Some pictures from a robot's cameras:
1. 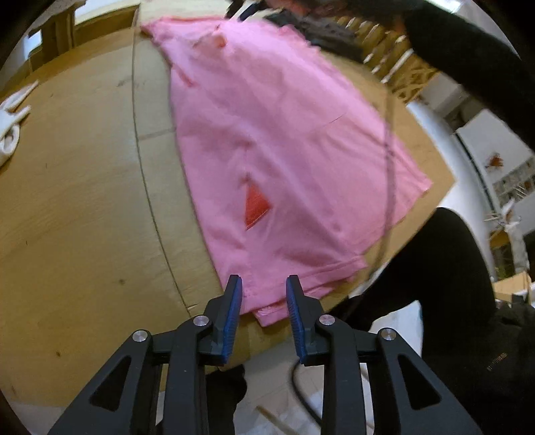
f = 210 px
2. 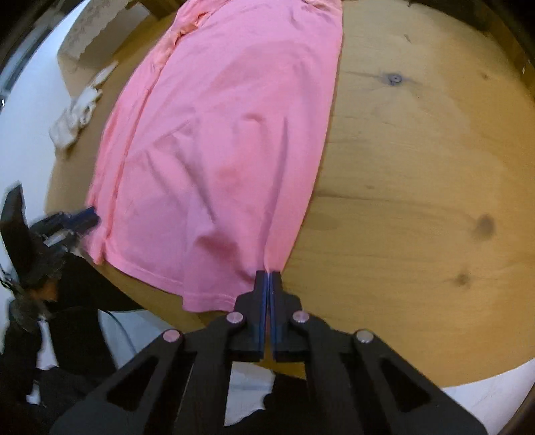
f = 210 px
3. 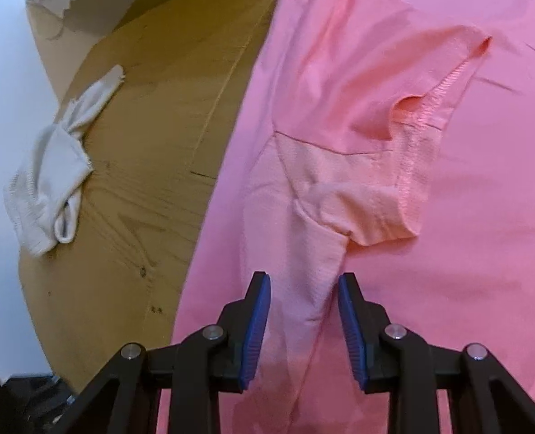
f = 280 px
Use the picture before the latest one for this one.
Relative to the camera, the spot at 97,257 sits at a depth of 6.8 inches.
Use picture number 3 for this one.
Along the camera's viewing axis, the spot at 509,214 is 3.0 inches out.
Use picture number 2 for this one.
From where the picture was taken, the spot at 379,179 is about 4.0 inches away.
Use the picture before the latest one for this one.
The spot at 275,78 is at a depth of 5.3 inches.
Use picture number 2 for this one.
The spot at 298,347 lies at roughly 2.6 inches from the camera.
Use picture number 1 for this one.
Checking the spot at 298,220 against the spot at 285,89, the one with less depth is the spot at 298,220.
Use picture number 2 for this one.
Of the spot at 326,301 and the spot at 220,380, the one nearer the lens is the spot at 220,380.
